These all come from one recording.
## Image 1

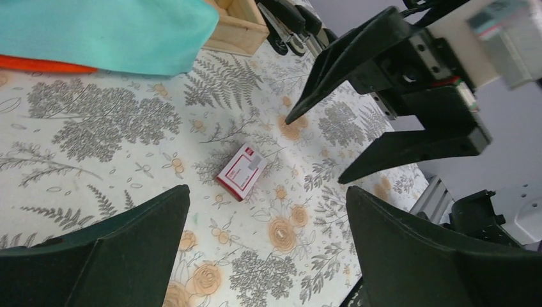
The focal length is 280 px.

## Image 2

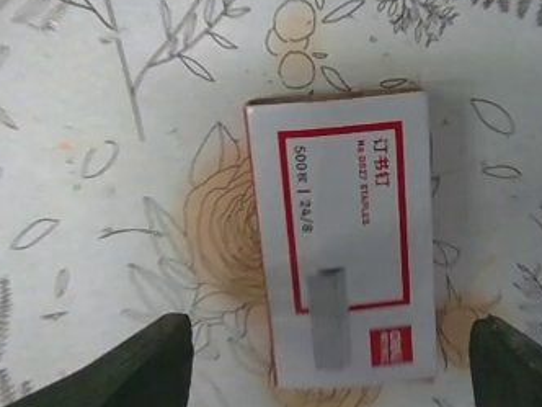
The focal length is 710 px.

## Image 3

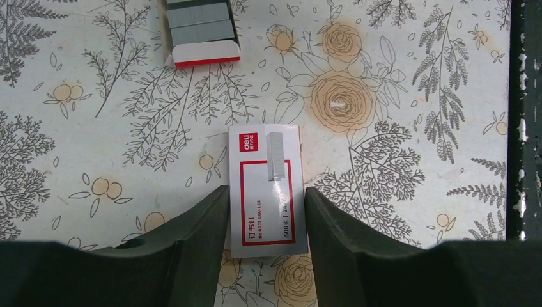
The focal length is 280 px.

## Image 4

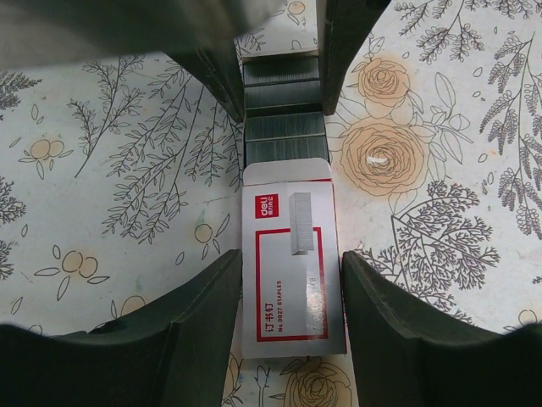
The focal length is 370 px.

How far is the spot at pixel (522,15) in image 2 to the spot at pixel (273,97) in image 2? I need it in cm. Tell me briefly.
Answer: Just about 5.8 cm.
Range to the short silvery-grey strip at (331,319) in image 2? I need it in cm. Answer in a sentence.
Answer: That's 16.2 cm.
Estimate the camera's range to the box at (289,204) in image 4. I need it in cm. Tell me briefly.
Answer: 14.7 cm or so.
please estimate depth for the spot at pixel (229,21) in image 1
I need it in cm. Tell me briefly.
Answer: About 36.9 cm.
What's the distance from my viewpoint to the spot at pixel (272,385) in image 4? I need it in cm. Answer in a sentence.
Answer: The spot at pixel (272,385) in image 4 sits about 14.1 cm away.
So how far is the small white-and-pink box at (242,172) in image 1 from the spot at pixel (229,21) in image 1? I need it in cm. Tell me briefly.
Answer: Roughly 20.8 cm in a straight line.
